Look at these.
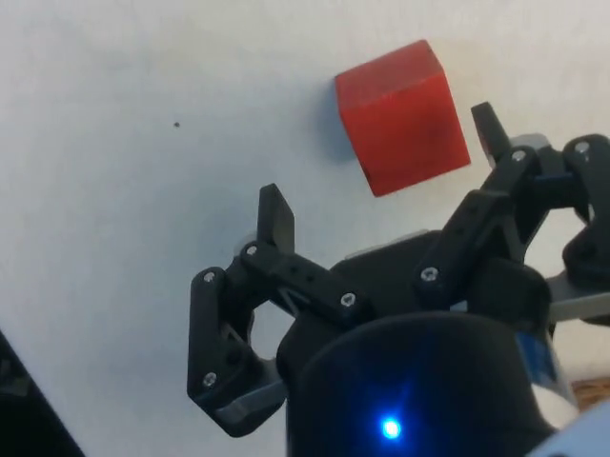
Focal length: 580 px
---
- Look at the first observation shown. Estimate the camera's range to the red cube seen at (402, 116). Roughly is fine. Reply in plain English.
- The z-distance from the camera to the red cube seen at (402, 116) is 10 inches.
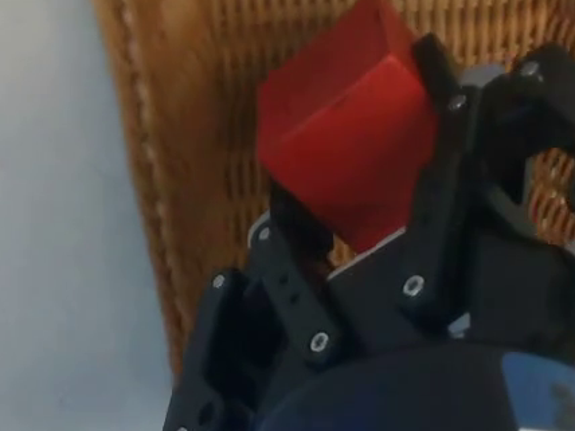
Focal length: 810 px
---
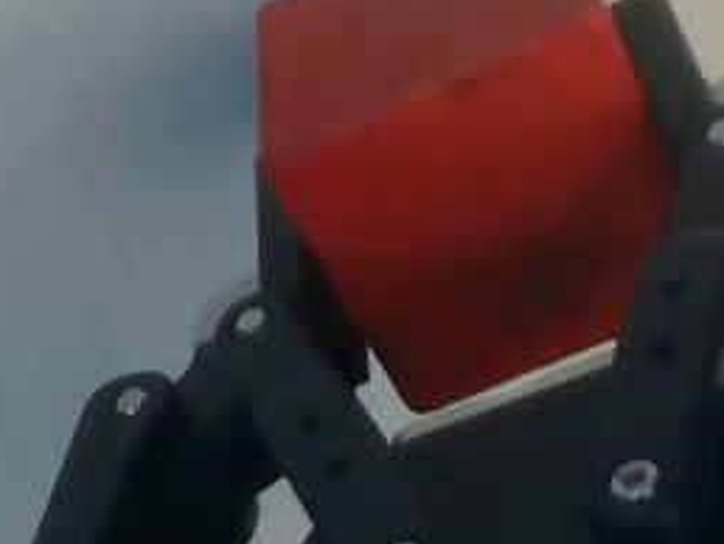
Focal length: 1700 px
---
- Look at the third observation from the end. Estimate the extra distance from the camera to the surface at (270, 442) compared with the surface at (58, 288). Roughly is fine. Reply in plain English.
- Relative to the camera, the surface at (270, 442) is deeper than the surface at (58, 288) by 3 inches.
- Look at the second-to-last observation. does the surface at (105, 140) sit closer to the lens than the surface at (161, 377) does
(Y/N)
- Y
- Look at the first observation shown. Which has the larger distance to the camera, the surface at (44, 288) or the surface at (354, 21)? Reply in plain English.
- Between the surface at (44, 288) and the surface at (354, 21), the one lying at greater depth is the surface at (44, 288).
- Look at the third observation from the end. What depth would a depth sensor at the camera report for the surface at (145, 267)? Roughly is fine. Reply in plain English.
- The surface at (145, 267) appears at a camera distance of 15 inches.
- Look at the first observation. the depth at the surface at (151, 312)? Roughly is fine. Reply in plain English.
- From where the picture was taken, the surface at (151, 312) is about 15 inches away.
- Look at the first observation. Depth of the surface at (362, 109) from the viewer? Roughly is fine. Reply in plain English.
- The surface at (362, 109) appears at a camera distance of 10 inches.
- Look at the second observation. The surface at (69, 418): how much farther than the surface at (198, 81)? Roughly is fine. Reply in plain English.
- The camera's distance to the surface at (69, 418) is greater than its distance to the surface at (198, 81) by 6 inches.
